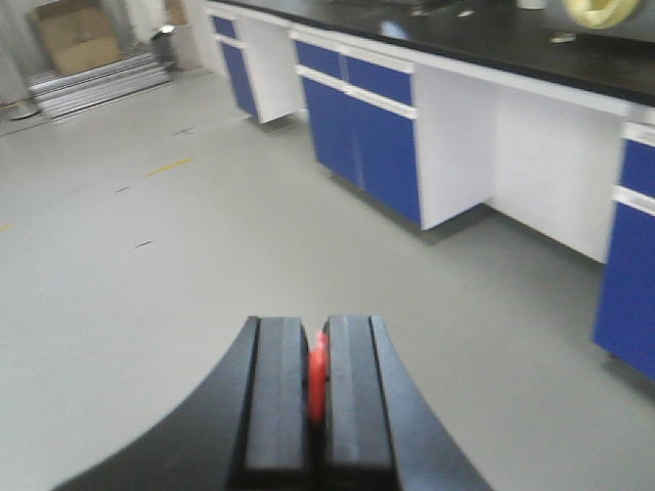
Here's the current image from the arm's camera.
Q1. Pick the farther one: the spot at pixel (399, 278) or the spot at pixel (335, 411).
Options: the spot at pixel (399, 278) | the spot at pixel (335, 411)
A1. the spot at pixel (399, 278)

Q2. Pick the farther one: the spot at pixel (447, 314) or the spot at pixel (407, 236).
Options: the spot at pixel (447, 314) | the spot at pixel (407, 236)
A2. the spot at pixel (407, 236)

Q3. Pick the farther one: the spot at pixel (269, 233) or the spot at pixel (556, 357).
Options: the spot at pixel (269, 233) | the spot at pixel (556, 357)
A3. the spot at pixel (269, 233)

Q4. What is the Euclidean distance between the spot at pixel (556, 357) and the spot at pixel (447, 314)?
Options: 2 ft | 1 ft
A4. 1 ft

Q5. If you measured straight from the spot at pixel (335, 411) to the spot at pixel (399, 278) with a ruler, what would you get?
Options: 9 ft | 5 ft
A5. 5 ft

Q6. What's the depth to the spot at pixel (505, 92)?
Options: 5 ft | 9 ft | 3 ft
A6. 5 ft

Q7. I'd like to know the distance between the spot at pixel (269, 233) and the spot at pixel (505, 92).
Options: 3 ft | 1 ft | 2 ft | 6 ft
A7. 3 ft

